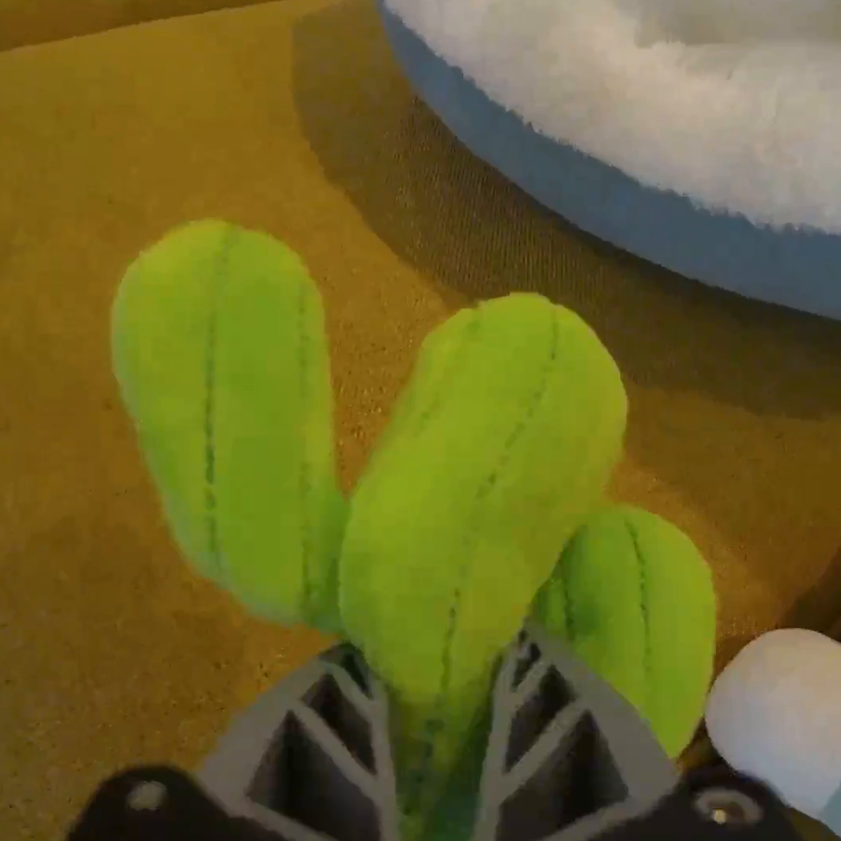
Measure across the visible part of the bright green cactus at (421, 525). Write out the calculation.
Physical size ≈ 5.9 cm
Opposite edges: (260, 614), (625, 413)
Size in pixels = √((625 − 260)² + (614 − 413)²) = 417 px
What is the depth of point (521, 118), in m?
0.301
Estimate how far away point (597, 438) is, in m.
0.109
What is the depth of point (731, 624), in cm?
28.3
